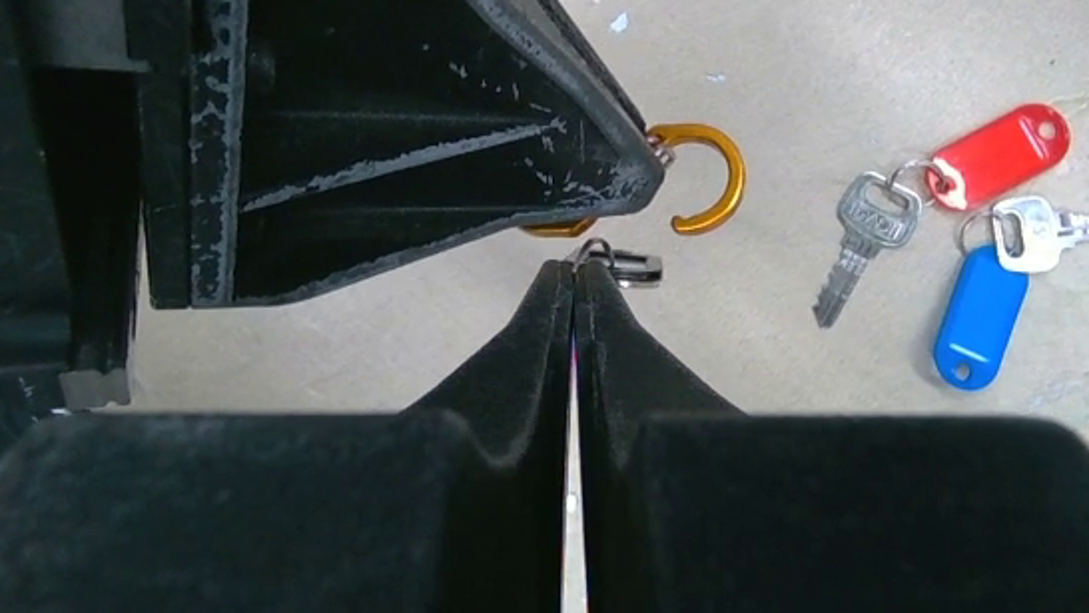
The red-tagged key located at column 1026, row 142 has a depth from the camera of 10 inches.
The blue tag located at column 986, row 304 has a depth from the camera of 10 inches.
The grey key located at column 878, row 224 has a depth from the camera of 10 inches.
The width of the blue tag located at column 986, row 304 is 1 inch.
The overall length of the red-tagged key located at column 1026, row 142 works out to 2 inches.
